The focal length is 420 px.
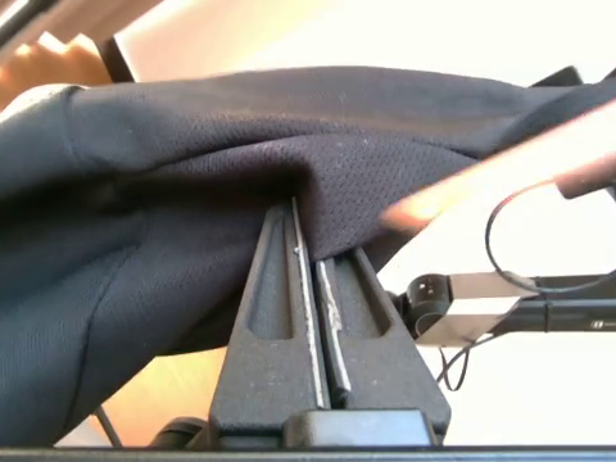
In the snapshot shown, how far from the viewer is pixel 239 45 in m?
1.431

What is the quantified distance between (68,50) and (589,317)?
166.4 centimetres

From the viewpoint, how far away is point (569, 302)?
526 millimetres

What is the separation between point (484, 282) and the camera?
576 mm

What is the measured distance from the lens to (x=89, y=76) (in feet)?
4.824

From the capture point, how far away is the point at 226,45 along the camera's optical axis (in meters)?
1.440

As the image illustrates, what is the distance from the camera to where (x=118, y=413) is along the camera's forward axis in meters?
1.189

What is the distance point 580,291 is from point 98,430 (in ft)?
3.137

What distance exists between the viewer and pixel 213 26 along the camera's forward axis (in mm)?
1424

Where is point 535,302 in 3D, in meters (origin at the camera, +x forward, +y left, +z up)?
(0.538, -0.280, -0.088)

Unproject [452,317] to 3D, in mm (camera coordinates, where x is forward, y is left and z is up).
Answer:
(569, -190, -115)

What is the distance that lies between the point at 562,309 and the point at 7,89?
4.789 ft

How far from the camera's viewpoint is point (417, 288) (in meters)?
0.607

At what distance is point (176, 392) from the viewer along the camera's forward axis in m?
1.415

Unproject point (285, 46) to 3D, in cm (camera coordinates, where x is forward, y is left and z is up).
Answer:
(139.8, 7.9, 62.0)
